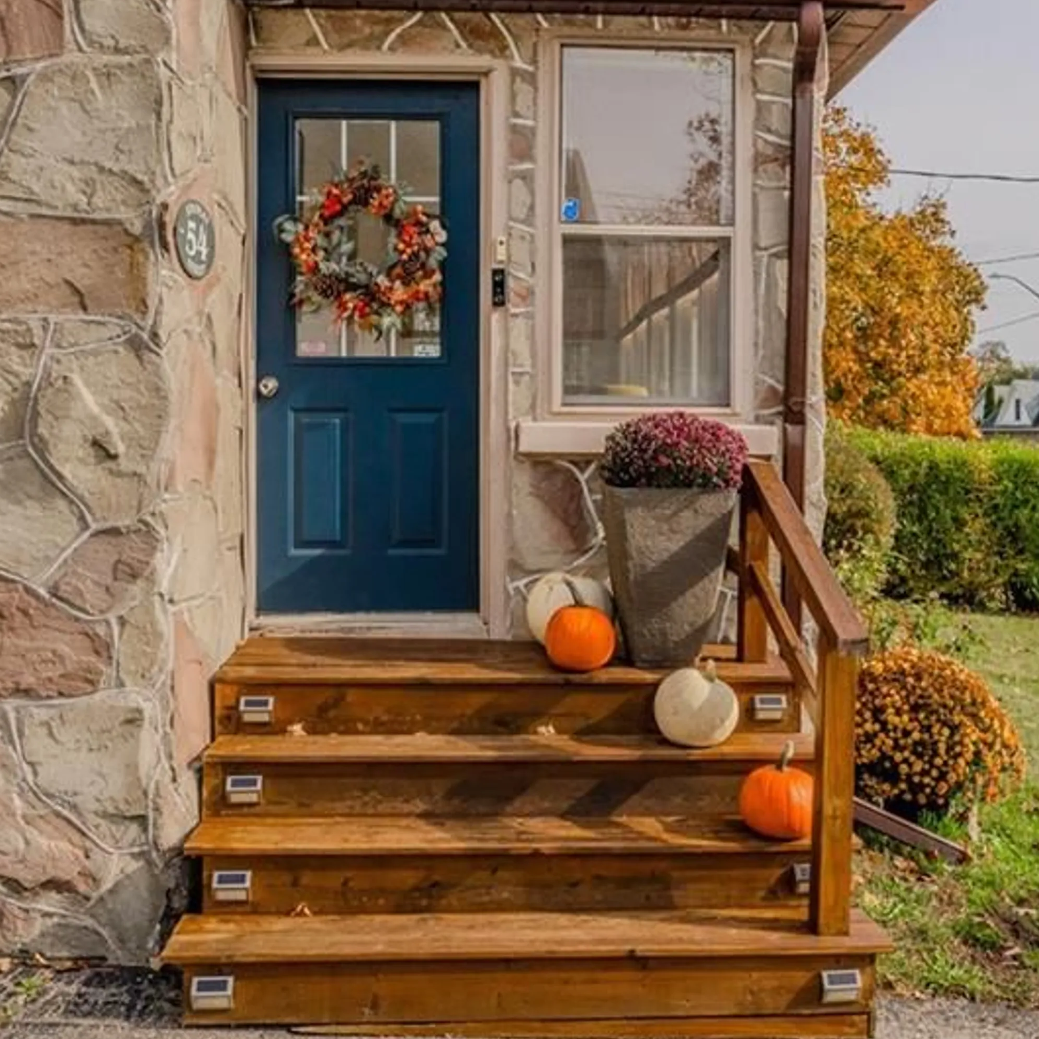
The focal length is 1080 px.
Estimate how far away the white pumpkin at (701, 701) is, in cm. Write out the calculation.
Edges: (651, 707), (740, 707)
Actual size: about 27.5 cm
Size in pixels = 740 - 651 = 89 px
Distance from the camera = focal length * actual size / size in pixels = 1080 * 27.5 / 89 = 333.7 cm
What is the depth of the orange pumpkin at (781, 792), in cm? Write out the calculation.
Edges: (784, 742), (784, 842)
Actual size: about 28.8 cm
Size in pixels = 842 - 742 = 100 px
Distance from the camera = focal length * actual size / size in pixels = 1080 * 28.8 / 100 = 311.0 cm
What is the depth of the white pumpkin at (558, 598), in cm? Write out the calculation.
Edges: (523, 607), (612, 607)
Actual size: about 31.4 cm
Size in pixels = 612 - 523 = 89 px
Distance from the camera = focal length * actual size / size in pixels = 1080 * 31.4 / 89 = 381.0 cm
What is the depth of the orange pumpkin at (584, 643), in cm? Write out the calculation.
Edges: (541, 639), (618, 639)
Actual size: about 25.2 cm
Size in pixels = 618 - 541 = 77 px
Distance from the camera = focal length * actual size / size in pixels = 1080 * 25.2 / 77 = 353.5 cm
